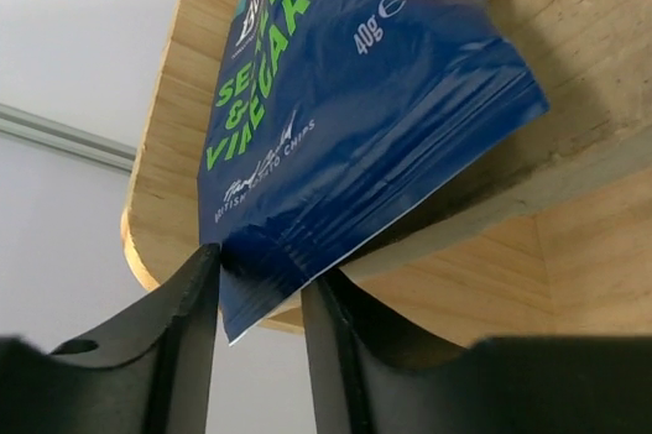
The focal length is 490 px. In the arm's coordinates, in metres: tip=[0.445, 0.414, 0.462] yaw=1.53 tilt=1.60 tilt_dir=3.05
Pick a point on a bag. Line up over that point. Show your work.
Bag: at (370, 78)
Going straight down, the gripper lands at: (257, 257)
Gap right in the image ≈ 0.069 m
Gap up in the image ≈ -0.003 m
Image right, in the arm's axes = (cos(yaw), sin(yaw)) = (cos(1.53), sin(1.53)) = (0.041, 0.999)
Image up, in the arm's axes = (-sin(yaw), cos(yaw)) = (-0.999, 0.041)
Move = gap right × image right + gap up × image up = 0.069 × (0.041, 0.999) + (-0.003) × (-0.999, 0.041) = (0.006, 0.069) m
New position = tip + move = (0.445, 0.414) + (0.006, 0.069) = (0.451, 0.483) m
Length of the move = √(0.006² + 0.069²) = 0.069 m
Lined up to begin with (within 0.02 m)? 0.069 ≥ 0.02, so no
